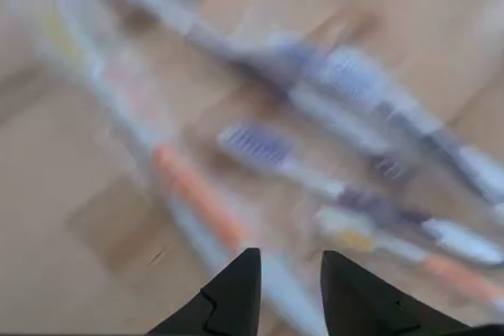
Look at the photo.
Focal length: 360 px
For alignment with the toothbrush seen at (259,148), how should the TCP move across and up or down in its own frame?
9 millimetres left, then 21 millimetres up

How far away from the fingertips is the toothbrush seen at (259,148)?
roughly 74 millimetres

